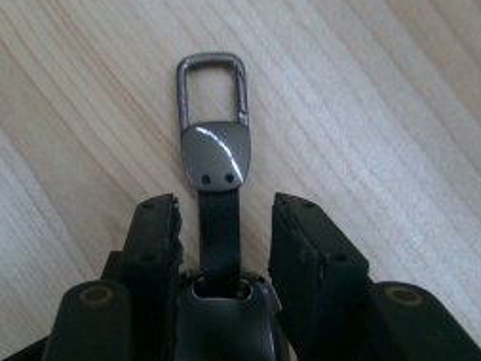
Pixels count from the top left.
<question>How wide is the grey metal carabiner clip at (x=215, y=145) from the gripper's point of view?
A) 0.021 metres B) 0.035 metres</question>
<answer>A)</answer>
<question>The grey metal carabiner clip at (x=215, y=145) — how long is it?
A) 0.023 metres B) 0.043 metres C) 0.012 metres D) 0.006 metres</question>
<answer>B)</answer>
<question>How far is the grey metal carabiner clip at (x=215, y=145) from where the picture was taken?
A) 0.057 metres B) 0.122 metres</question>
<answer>B)</answer>
